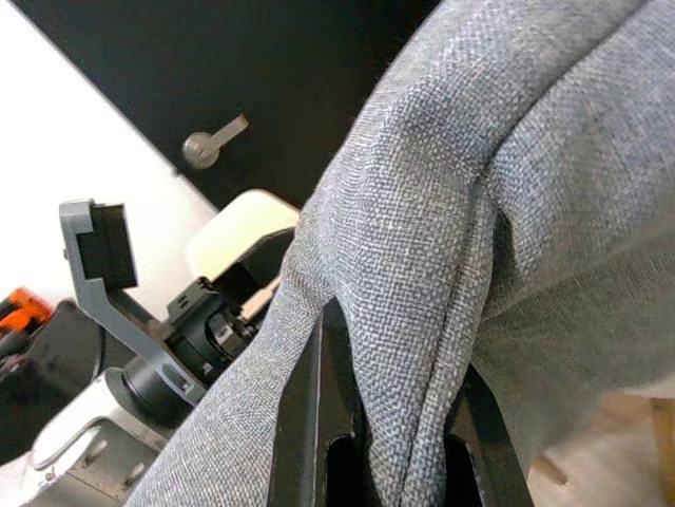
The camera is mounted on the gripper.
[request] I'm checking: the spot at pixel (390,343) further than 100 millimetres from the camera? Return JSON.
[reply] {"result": false}
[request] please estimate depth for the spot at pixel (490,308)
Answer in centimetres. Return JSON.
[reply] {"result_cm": 8.1}
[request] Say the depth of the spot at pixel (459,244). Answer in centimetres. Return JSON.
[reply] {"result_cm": 6.6}
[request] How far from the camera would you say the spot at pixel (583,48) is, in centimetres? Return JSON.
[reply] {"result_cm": 6.5}
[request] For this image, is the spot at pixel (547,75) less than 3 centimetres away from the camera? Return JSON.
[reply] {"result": false}
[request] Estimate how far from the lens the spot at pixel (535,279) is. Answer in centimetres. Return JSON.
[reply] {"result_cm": 7.4}
